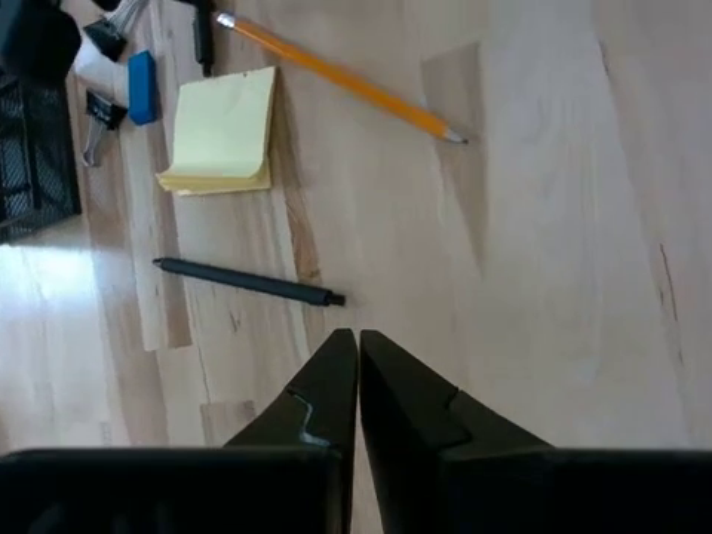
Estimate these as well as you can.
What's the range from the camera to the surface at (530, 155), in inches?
About 9.4 in from the camera.
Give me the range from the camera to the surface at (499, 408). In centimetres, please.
That's 24.1 cm.
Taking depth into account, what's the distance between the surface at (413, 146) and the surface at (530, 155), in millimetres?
59 mm or so.
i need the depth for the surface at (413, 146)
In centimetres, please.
About 26.2 cm.
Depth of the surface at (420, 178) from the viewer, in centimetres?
The surface at (420, 178) sits about 26.0 cm away.
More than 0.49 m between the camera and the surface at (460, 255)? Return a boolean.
False
